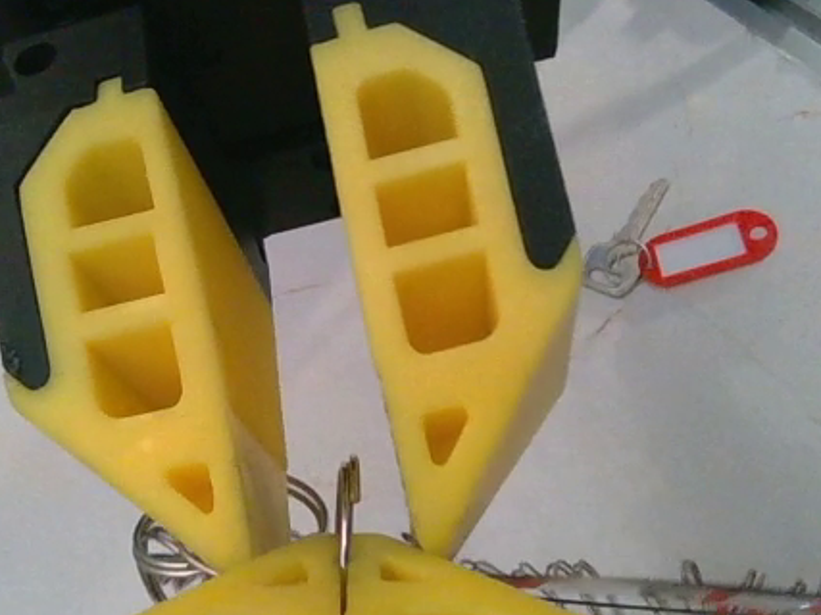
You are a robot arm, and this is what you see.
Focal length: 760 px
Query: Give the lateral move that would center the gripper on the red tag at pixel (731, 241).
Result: right: 5.7 inches
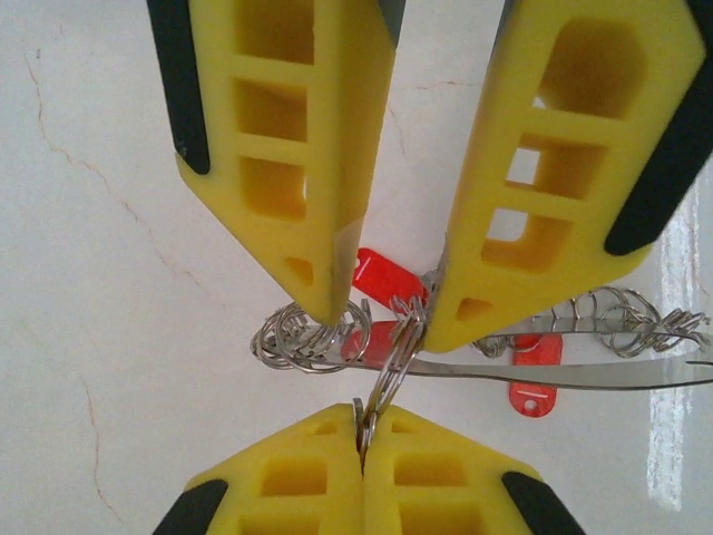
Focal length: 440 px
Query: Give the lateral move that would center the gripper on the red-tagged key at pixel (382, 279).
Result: right: 0.4 inches
